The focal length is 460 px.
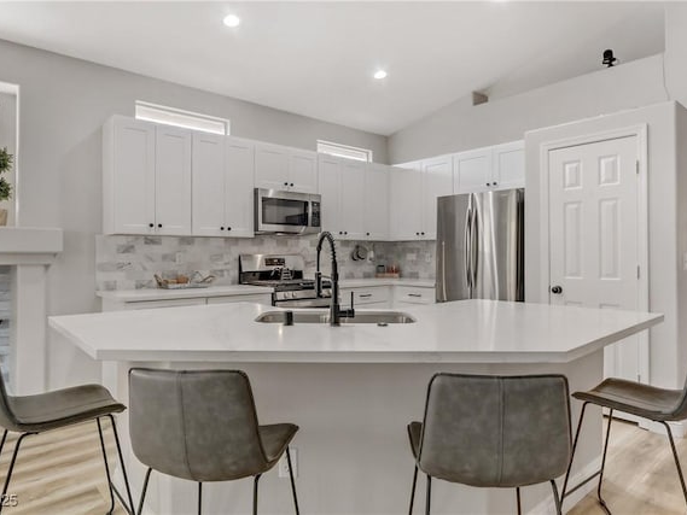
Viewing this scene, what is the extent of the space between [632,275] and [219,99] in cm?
378

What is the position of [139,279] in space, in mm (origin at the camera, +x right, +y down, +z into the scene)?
(-1729, 184, 3887)

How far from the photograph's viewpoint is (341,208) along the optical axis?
16.6 ft

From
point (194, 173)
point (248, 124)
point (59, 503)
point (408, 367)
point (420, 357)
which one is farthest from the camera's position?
point (248, 124)

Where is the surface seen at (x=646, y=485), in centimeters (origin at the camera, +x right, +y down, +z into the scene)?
(158, 119, 244)

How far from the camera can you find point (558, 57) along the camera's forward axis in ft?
14.7

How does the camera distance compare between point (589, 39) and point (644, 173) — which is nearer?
point (644, 173)

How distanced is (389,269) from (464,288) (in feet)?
5.24

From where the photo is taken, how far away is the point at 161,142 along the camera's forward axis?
372cm

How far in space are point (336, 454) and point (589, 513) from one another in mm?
1315

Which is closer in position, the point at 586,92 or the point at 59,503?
the point at 59,503

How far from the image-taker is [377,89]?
483cm

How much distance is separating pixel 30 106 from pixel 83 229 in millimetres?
973

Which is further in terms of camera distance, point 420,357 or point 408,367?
point 408,367

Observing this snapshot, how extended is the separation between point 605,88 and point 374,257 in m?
2.96

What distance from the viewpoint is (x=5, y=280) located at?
3557 millimetres

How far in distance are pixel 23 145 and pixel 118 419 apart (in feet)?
7.80

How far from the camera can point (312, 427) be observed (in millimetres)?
1791

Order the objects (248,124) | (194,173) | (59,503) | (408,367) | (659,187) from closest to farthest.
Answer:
(408,367) < (59,503) < (659,187) < (194,173) < (248,124)

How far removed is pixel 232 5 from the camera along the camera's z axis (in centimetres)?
327

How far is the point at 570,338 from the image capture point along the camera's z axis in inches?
65.0

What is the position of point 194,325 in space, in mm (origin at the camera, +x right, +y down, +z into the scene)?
(-617, 281, 1910)

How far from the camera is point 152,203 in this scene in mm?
3683
